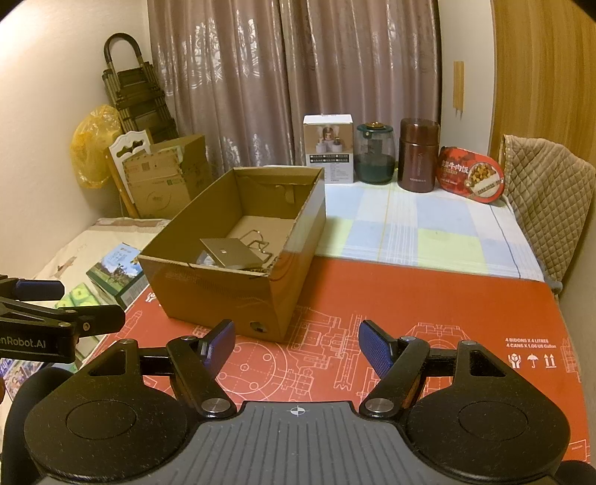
Estimate how far from the lens the spot at (114, 212) is.

1.549 metres.

Estimate how far from the lens the spot at (105, 109) is.

1.175 metres.

Estimate how far from the lens the spot at (201, 332) is.

0.402 metres.

Estimate how far from the lens the spot at (319, 62) is.

1.283 metres.

Estimate how far from the lens the spot at (135, 85) is.

1.408 metres.

Estimate how far from the lens the spot at (205, 302) is.

0.364 metres.

